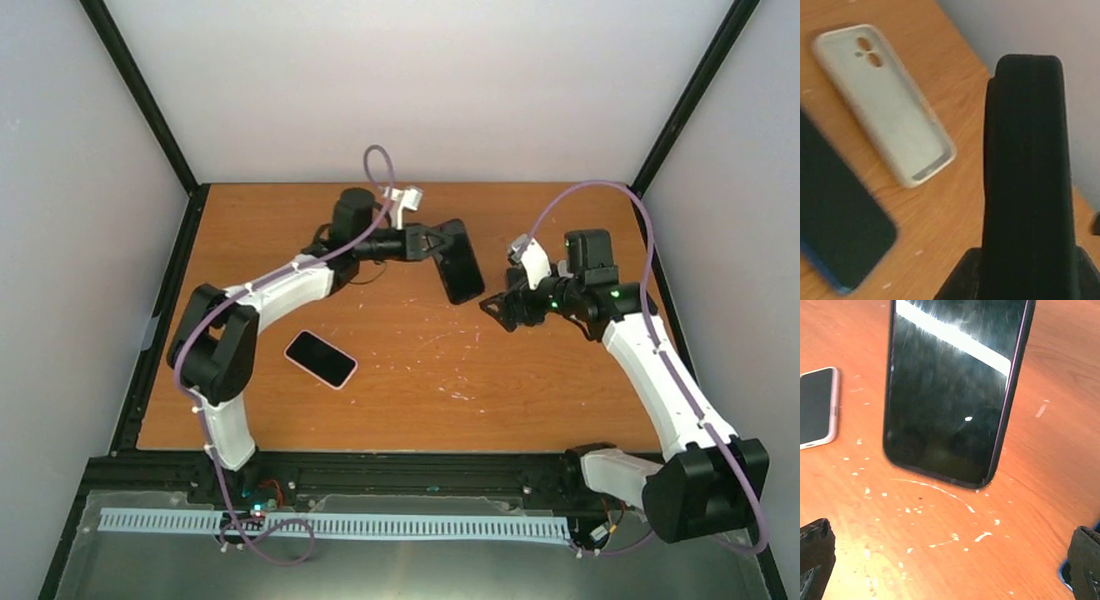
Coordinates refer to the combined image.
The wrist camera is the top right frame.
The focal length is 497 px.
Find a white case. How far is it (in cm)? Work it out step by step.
Position in the image: (884, 104)
Opposite edges: (839, 29), (935, 174)
Apparent size = √((935 − 839)² + (174 − 29)²) = 174 px
Real size ≈ 15.4 cm
Distance = focal length × real size / apparent size = 497 × 15.4 / 174 = 44.0 cm
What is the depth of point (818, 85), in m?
0.396
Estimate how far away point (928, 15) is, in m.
0.574
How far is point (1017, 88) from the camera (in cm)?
9.0
